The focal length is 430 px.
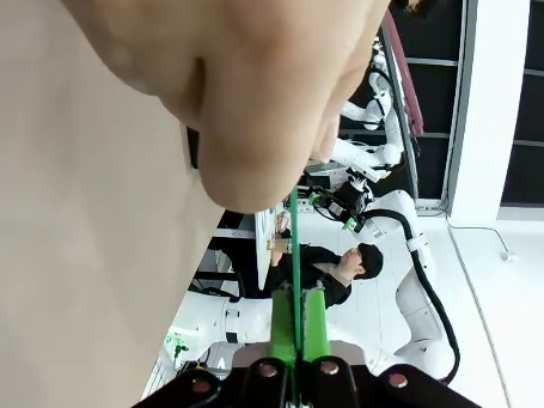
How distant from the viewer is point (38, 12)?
320 millimetres

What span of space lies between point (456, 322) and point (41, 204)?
12.497 ft

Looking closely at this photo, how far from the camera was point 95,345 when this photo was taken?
0.447 meters

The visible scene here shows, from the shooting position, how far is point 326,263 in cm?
295.1

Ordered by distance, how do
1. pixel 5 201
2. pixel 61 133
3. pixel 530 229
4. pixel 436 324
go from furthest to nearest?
pixel 530 229 → pixel 436 324 → pixel 61 133 → pixel 5 201

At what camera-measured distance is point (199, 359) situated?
1116 millimetres

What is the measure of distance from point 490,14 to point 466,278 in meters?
2.668

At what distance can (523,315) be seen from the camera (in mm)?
3461

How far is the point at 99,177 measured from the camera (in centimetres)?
46.0

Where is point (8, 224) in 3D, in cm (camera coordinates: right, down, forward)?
(-21.6, 1.7, 31.1)

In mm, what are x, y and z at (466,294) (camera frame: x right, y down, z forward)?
(1852, 879, 3795)

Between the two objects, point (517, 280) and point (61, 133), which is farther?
point (517, 280)

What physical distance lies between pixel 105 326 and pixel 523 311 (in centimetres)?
403.5

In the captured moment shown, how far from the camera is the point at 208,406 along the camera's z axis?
0.335 ft

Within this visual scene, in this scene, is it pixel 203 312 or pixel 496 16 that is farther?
pixel 496 16

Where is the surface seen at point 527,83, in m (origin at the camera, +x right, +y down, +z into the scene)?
(2.829, -1.348, 4.104)

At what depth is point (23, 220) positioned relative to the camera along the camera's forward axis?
0.329 m

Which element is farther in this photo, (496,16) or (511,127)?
(511,127)

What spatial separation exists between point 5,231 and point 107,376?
24.6 centimetres

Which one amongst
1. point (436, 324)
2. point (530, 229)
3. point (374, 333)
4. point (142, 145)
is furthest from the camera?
point (530, 229)

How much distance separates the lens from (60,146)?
0.380m

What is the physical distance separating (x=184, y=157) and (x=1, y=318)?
48.1cm

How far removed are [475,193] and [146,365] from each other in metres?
4.781
